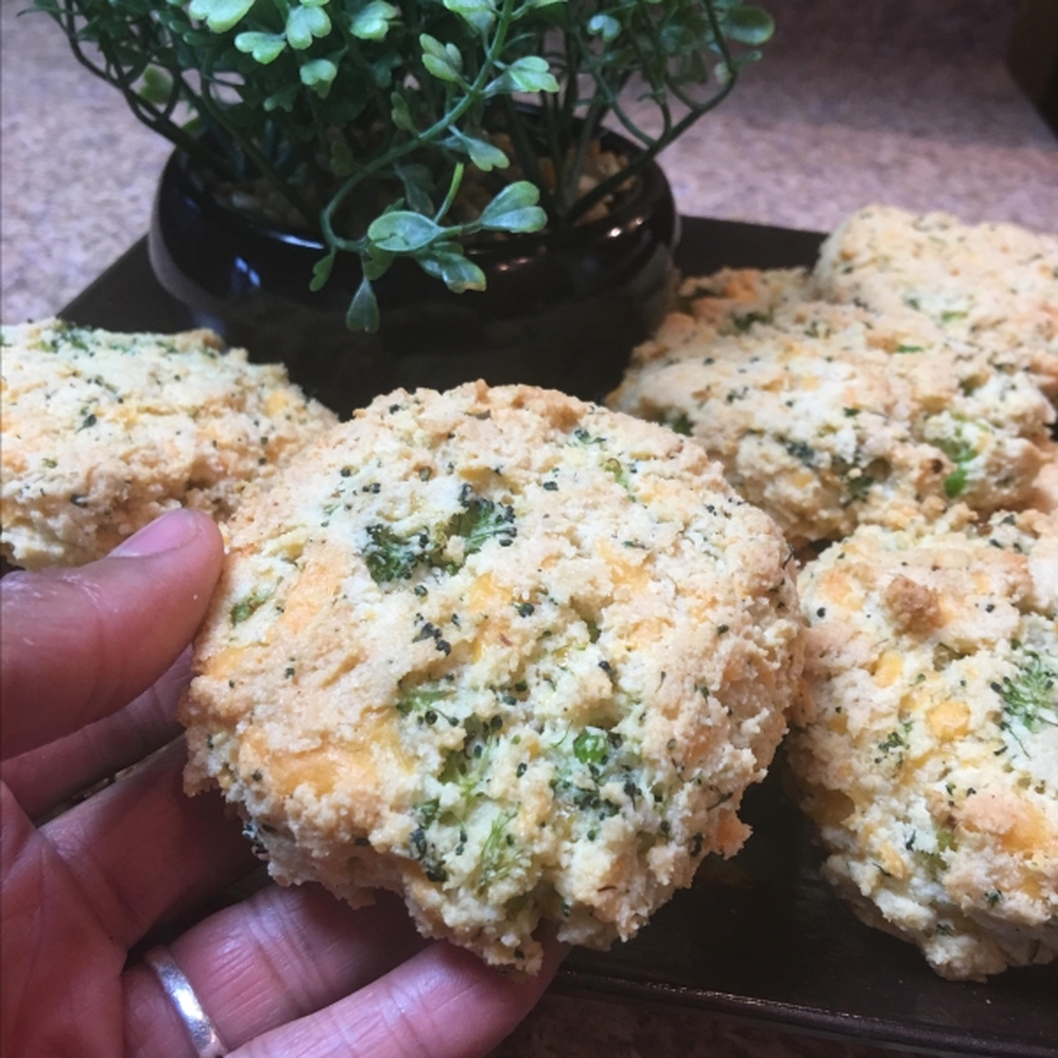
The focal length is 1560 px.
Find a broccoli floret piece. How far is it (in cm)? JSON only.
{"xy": [484, 522], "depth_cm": 23.8}
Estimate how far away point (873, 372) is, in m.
0.287
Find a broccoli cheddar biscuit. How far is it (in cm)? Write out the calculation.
Location: (494, 663)
Endpoints: (187, 695), (796, 637)
Size in pixels = √((796 - 187)² + (695 - 637)²) = 612 px
Real size ≈ 8.7 cm
Depth = focal length · real size / size in pixels = 1560 · 8.7 / 612 = 22.2 cm
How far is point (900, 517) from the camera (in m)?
0.273
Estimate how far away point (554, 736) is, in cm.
21.7
